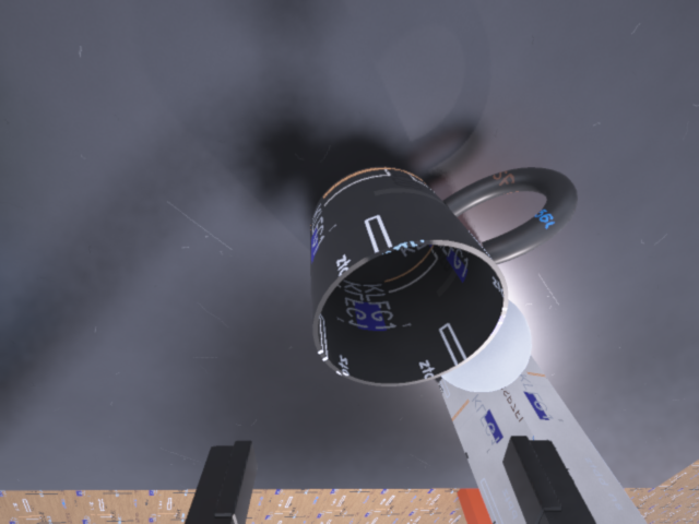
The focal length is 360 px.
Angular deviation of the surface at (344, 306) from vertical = 2°
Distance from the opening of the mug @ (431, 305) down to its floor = 65 millimeters
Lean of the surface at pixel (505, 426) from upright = 0°
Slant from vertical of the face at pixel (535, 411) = 0°
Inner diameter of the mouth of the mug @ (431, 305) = 68 millimeters
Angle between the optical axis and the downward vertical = 36°
